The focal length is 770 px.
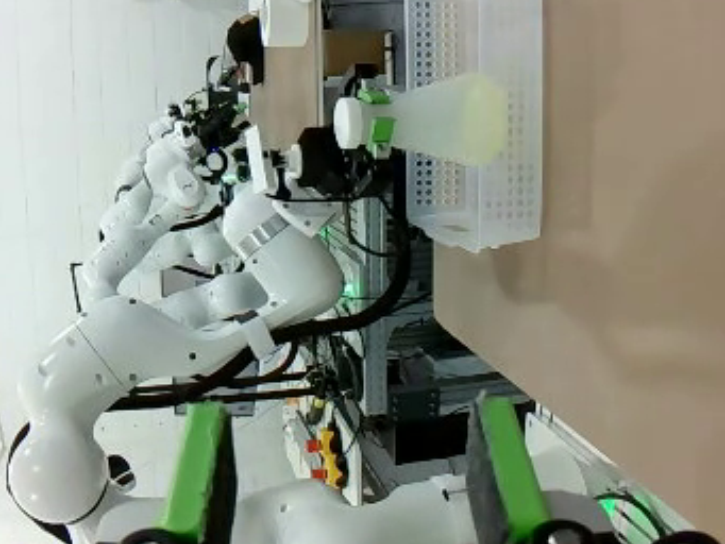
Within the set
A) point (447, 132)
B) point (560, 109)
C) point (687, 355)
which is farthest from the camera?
point (447, 132)

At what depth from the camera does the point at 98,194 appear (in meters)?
4.26

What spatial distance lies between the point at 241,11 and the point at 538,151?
13.099ft

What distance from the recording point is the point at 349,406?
211.6 cm

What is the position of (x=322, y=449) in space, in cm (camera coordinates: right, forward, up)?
(-10.9, 209.3, -49.1)

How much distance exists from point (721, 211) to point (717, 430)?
0.525 feet

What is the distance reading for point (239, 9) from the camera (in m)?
4.37

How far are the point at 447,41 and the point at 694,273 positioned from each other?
0.47 meters

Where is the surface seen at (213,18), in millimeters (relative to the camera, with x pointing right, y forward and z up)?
(-872, 4326, 1499)

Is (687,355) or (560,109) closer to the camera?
(687,355)

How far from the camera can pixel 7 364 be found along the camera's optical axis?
4.21 meters

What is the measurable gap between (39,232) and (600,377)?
4.07 metres

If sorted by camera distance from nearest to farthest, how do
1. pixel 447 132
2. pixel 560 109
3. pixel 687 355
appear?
pixel 687 355
pixel 560 109
pixel 447 132

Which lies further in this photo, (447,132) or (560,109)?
(447,132)

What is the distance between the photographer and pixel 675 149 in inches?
21.76

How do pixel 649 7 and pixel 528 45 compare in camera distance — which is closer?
pixel 649 7

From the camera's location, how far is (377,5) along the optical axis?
3424mm

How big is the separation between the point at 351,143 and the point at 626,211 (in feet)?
0.97

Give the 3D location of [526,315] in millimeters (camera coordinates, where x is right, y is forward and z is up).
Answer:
(175, 810, -47)

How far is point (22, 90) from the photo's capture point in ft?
13.09

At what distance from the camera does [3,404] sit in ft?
13.88

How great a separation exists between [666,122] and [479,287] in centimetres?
39.5

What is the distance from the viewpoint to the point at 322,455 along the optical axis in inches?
83.23
